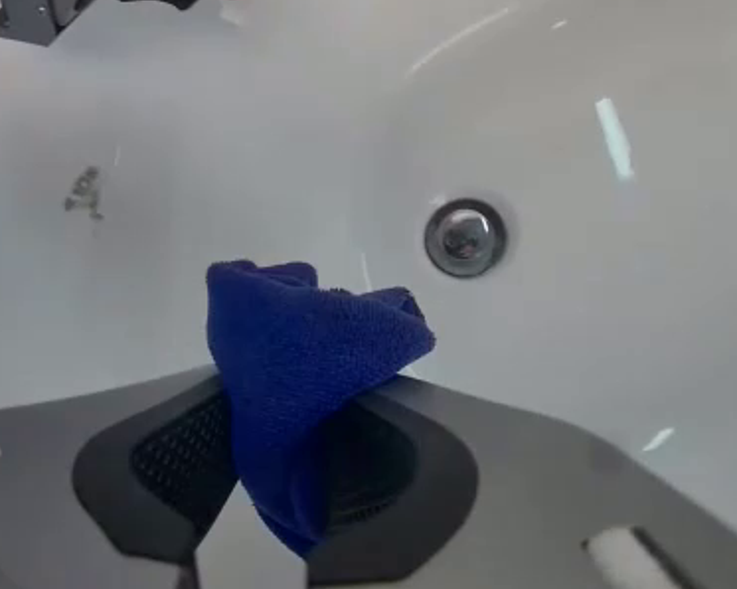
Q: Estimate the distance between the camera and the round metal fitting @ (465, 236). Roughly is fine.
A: 26 centimetres.
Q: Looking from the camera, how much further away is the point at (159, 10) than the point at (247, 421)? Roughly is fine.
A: The point at (159, 10) sits 3 centimetres further back.
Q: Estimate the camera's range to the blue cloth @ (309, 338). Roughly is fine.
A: That's 8 centimetres.
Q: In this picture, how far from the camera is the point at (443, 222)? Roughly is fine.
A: That's 26 centimetres.
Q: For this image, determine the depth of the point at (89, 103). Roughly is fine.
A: About 12 centimetres.
